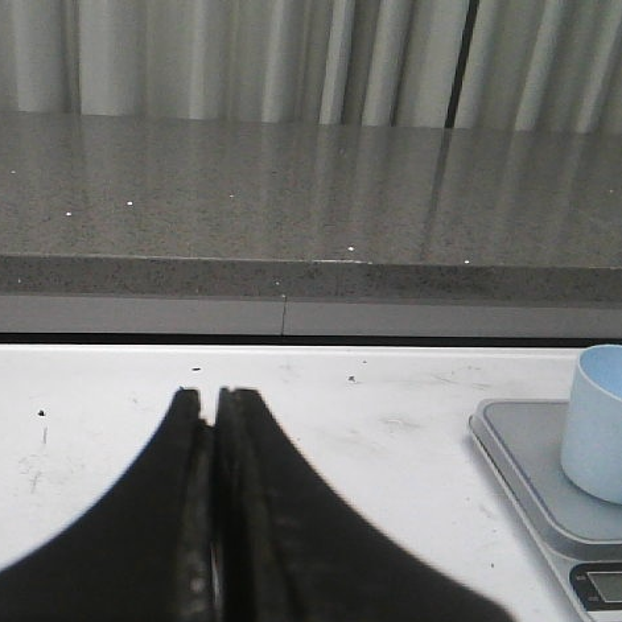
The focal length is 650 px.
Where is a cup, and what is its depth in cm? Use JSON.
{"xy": [602, 439], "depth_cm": 40.6}
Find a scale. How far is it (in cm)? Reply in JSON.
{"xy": [587, 535], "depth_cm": 39.9}
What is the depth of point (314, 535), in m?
0.072
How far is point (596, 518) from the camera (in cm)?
41.3
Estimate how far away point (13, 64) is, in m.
1.127
